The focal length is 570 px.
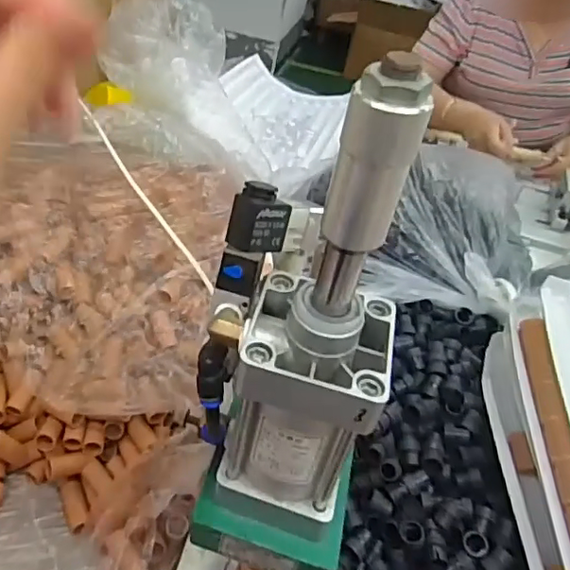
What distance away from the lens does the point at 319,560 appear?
0.370 m

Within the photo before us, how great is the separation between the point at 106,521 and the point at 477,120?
35.71 inches

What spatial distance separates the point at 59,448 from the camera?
0.580m

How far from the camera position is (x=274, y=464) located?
1.115 feet

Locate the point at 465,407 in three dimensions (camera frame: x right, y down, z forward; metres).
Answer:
(0.180, 0.122, 0.631)

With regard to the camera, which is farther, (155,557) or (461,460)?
(461,460)

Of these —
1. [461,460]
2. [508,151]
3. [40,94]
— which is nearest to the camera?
[40,94]

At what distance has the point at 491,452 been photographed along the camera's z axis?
60.6cm

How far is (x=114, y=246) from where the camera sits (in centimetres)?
67.4

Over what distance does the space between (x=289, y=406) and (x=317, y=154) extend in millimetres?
866

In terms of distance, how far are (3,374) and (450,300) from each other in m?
0.546

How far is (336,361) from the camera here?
0.300 metres

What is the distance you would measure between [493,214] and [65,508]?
0.614m

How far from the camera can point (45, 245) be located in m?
0.646

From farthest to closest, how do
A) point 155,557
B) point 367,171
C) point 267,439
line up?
point 155,557 → point 267,439 → point 367,171

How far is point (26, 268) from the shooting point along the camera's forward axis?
0.629 metres

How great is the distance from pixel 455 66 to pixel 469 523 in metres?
0.989

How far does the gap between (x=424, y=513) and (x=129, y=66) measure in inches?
32.05

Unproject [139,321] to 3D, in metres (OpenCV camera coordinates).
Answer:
(-0.164, 0.038, 0.620)

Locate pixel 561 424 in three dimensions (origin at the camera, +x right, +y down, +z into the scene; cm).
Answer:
(23.5, 11.7, 54.3)

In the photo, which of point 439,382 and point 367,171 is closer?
point 367,171

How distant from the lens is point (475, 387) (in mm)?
645

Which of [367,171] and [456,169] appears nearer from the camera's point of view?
[367,171]
